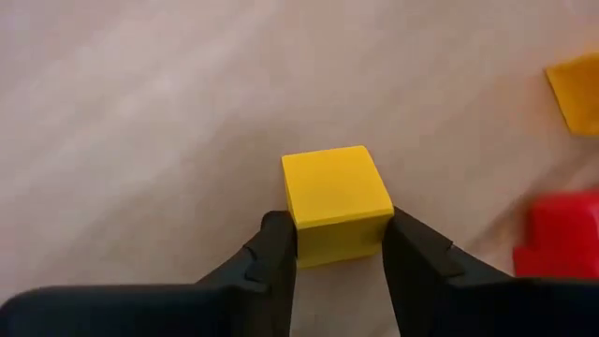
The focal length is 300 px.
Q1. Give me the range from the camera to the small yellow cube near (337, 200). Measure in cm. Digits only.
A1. 8.7

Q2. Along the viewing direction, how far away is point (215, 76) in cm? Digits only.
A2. 9.9

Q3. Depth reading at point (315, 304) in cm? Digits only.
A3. 11.0

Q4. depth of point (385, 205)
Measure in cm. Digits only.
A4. 8.6

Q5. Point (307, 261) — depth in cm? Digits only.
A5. 9.8

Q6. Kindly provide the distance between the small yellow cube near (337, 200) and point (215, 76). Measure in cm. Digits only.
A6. 5.6

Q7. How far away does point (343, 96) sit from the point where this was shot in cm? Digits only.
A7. 10.8

